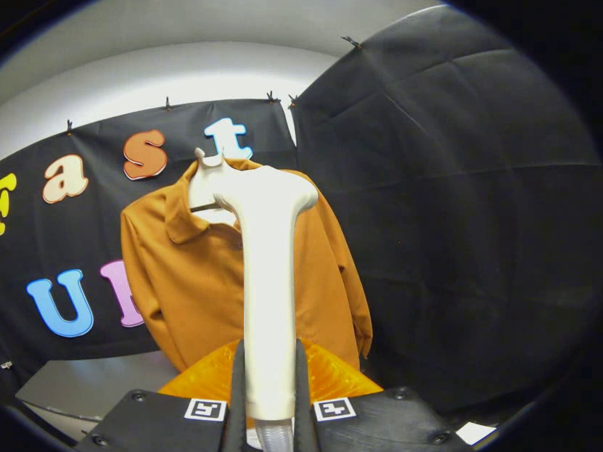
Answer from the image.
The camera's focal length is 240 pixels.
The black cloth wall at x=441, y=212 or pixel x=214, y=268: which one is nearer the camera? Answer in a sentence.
That would be pixel x=214, y=268.

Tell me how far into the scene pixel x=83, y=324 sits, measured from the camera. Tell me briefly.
About 0.557 m from the camera.

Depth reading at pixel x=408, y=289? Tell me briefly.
Roughly 0.756 m.

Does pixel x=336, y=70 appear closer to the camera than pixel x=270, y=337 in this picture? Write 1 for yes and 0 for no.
0

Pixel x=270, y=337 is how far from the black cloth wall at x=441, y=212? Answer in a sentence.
It's about 0.681 m.

